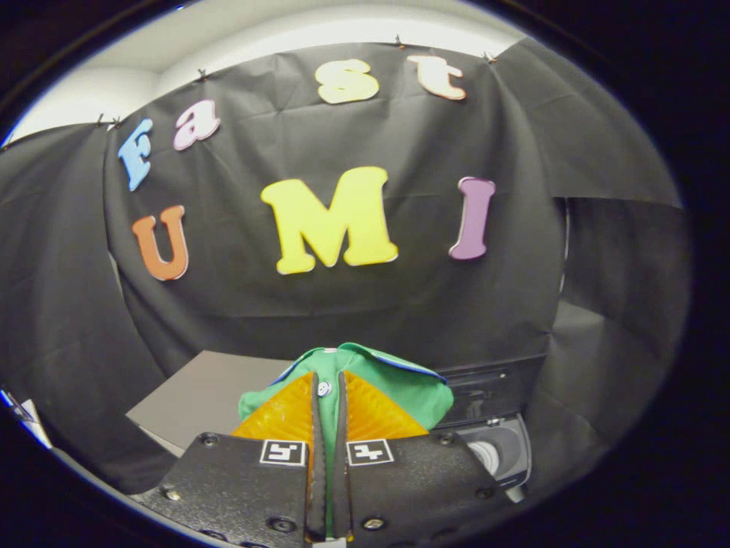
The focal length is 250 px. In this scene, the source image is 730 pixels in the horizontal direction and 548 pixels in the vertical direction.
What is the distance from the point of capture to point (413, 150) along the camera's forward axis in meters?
0.606

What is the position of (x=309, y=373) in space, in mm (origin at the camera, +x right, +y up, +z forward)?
(-32, -69, 135)

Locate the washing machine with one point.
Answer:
(496, 449)

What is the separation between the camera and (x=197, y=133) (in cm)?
55.4

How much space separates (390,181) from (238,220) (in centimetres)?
46.9

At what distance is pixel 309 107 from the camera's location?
55.6 centimetres

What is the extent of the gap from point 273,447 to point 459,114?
893mm

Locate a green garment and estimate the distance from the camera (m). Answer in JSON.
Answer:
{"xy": [405, 392], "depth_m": 0.141}

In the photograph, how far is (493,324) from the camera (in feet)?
2.640

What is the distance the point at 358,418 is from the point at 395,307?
0.698 meters

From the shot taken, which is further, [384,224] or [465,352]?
[465,352]

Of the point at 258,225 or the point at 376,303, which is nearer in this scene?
the point at 258,225

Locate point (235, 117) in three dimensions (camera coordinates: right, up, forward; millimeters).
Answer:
(-395, 594, 548)

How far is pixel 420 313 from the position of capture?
0.791 metres

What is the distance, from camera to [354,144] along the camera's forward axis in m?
0.600

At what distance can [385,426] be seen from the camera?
3.31 inches

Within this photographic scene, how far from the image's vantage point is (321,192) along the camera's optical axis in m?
0.634

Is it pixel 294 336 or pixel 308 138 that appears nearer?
pixel 308 138

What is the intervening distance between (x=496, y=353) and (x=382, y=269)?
1.995 ft
